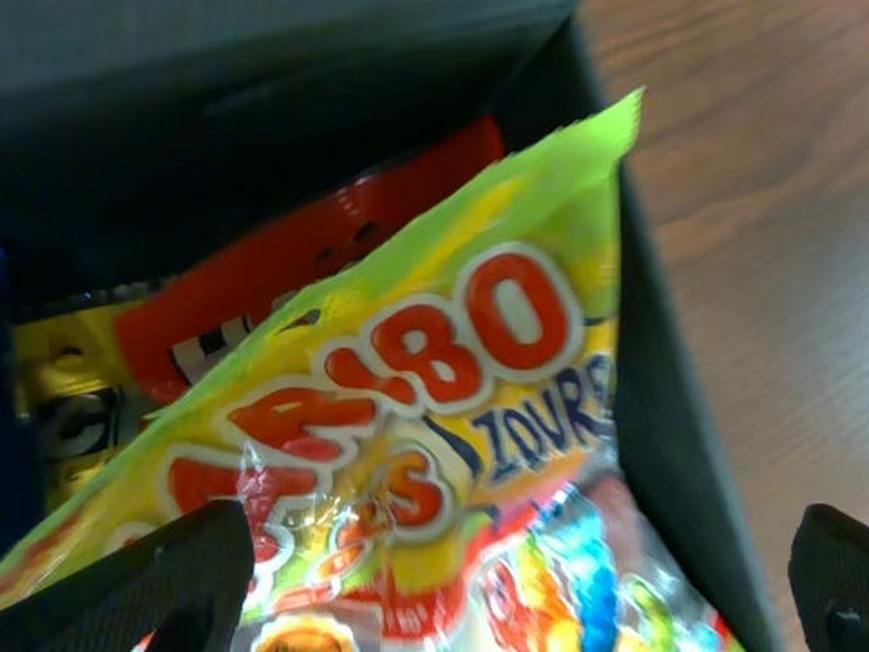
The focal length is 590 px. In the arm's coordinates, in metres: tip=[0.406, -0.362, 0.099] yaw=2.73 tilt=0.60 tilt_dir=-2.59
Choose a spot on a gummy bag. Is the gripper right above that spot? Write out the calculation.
Gummy bag: at (397, 417)
Where the gripper would land: (467, 497)
Offset right in the picture ≈ -0.015 m
Offset up in the picture ≈ 0.016 m
Picture right, in the arm's axes = (cos(yaw), sin(yaw)) = (cos(2.73), sin(2.73)) = (-0.916, 0.400)
Picture up, in the arm's axes = (-sin(yaw), cos(yaw)) = (-0.400, -0.916)
Move = offset right × picture right + offset up × picture up = -0.015 × (-0.916, 0.400) + 0.016 × (-0.400, -0.916) = (0.007, -0.021) m
Target = tip + move = (0.406, -0.362) + (0.007, -0.021) = (0.413, -0.383) m
Distance to move = √(0.007² + (-0.021)²) = 0.022 m
Lined up (within 0.02 m)? 0.022 ≥ 0.02, so no
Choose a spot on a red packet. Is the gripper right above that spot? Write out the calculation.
Red packet: at (180, 332)
Where the gripper would land: (467, 497)
Offset right in the picture ≈ -0.057 m
Offset up in the picture ≈ 0.032 m
Picture right, in the arm's axes = (cos(yaw), sin(yaw)) = (cos(2.73), sin(2.73)) = (-0.916, 0.400)
Picture up, in the arm's axes = (-sin(yaw), cos(yaw)) = (-0.400, -0.916)
Move = offset right × picture right + offset up × picture up = -0.057 × (-0.916, 0.400) + 0.032 × (-0.400, -0.916) = (0.039, -0.052) m
Target = tip + move = (0.406, -0.362) + (0.039, -0.052) = (0.445, -0.414) m
Distance to move = √(0.039² + (-0.052)²) = 0.065 m
Lined up (within 0.02 m)? 0.065 ≥ 0.02, so no
